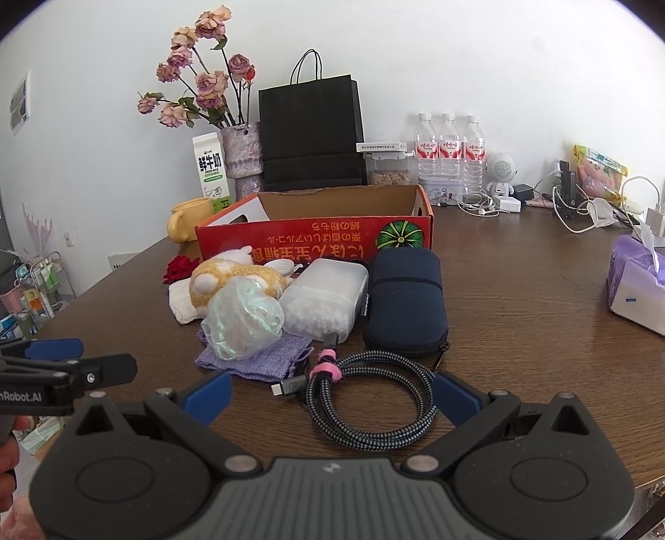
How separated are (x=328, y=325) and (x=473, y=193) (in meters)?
0.63

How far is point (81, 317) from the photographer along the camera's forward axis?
14.24 inches

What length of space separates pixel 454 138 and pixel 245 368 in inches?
28.90

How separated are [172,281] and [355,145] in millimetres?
511

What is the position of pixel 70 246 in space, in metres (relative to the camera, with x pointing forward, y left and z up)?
(1.241, 1.469, 0.297)

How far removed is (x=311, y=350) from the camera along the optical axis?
9.46 inches

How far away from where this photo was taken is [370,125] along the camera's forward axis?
2.390 ft

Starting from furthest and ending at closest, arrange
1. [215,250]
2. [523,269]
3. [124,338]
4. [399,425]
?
1. [215,250]
2. [523,269]
3. [124,338]
4. [399,425]

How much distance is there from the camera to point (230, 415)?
8.13 inches

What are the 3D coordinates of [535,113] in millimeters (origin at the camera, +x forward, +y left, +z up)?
(586, -545, 504)

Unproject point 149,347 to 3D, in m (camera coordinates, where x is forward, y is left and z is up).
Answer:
(0.286, 0.196, -0.050)

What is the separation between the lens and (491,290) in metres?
0.32

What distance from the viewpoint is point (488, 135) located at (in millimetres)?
661

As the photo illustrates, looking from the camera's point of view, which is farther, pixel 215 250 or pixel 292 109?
pixel 292 109

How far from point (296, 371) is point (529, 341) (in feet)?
0.69

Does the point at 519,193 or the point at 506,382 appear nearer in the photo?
the point at 506,382

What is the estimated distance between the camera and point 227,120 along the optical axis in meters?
0.68

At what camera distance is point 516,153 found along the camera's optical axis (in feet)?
2.17

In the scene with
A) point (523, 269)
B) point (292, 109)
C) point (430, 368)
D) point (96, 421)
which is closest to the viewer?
point (96, 421)

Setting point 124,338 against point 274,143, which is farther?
point 274,143

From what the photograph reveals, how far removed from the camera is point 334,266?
0.997ft

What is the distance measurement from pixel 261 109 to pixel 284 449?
77.3 cm

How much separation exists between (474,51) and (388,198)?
0.53m
